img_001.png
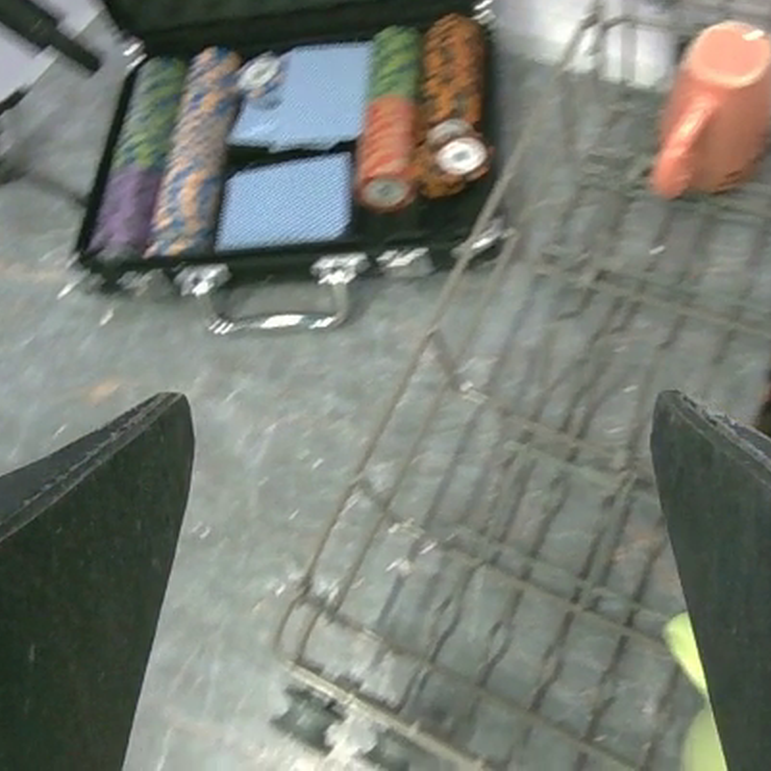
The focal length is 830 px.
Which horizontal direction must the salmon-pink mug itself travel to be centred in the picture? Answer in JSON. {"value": "left"}
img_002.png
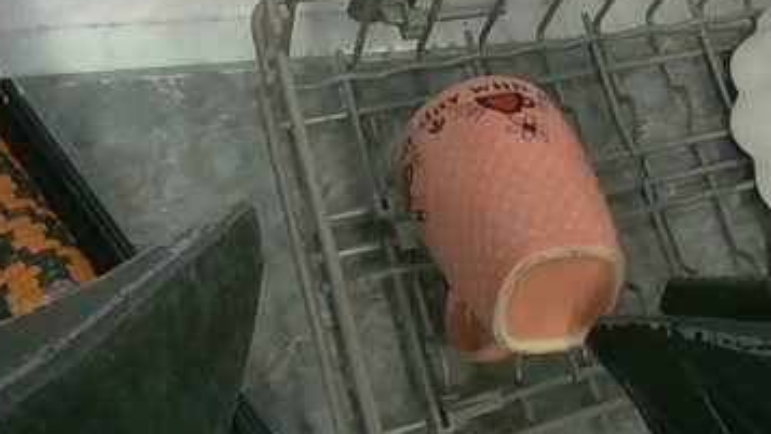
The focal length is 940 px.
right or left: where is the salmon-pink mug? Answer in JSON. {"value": "right"}
